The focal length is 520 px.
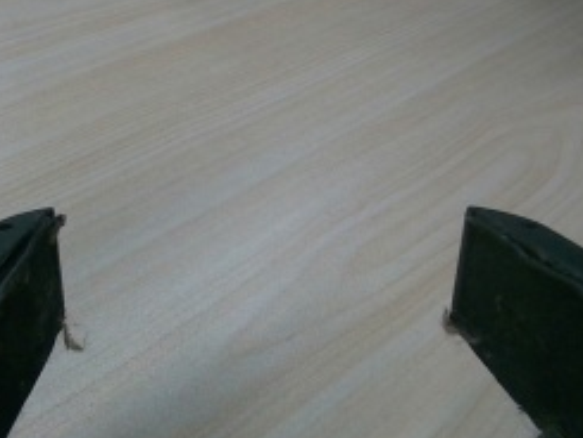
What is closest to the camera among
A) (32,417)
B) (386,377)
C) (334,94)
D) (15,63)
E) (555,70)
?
(32,417)

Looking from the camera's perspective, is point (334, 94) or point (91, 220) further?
point (334, 94)

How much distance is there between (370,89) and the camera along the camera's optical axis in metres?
0.229

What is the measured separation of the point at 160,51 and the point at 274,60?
50 mm

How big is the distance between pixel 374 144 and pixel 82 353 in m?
0.133

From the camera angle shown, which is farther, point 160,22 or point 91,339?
point 160,22

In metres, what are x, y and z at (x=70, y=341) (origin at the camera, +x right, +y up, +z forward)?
(-0.061, -0.034, 0.137)

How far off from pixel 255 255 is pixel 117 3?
141 mm

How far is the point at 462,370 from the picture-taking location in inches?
6.43

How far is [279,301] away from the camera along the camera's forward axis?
0.527ft

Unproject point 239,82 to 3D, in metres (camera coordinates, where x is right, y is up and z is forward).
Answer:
(-0.022, 0.057, 0.212)

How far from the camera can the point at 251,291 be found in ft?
0.525

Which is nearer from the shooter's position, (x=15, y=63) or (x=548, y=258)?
(x=548, y=258)

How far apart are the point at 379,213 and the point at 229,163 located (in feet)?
0.185

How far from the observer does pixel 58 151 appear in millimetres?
171

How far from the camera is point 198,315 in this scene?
0.151m

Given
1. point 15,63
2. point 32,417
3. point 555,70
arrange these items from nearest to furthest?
point 32,417
point 15,63
point 555,70

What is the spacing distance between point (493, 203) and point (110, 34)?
0.170m

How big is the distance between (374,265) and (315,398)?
50mm

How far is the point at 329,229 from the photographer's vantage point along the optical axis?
0.181m

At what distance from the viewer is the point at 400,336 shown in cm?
16.4

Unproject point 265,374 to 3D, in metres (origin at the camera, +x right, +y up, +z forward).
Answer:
(-0.008, -0.044, 0.147)

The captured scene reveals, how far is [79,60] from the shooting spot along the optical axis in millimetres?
198
